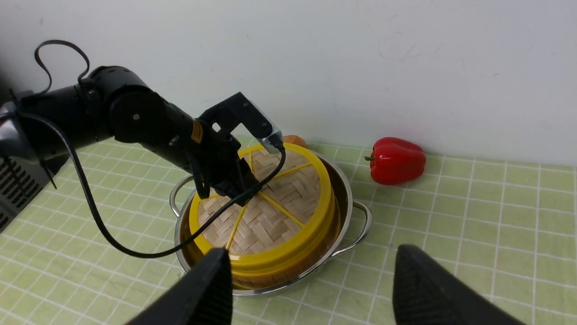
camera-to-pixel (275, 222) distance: 22.8 in.
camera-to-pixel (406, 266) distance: 4.2 in.
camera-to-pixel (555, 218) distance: 22.9 in.
